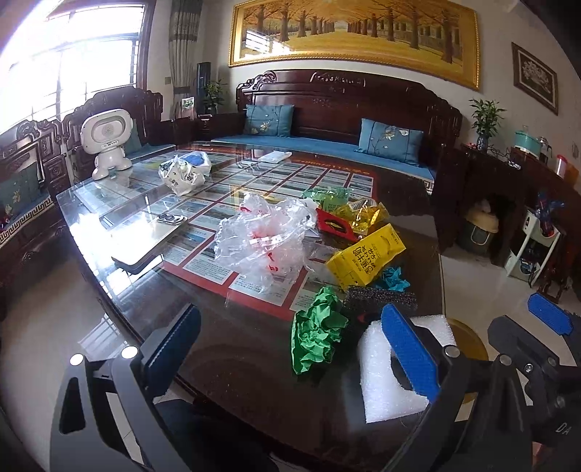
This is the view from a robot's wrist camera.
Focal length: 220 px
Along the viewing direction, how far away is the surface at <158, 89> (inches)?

65.8 inches.

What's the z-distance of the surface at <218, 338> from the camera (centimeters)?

21.1 centimeters.

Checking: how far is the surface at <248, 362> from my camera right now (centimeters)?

19.2 centimeters.

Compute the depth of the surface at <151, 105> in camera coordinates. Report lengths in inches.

63.1 inches.

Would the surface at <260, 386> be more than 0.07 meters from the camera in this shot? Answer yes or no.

Yes.

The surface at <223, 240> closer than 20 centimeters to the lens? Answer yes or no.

No.

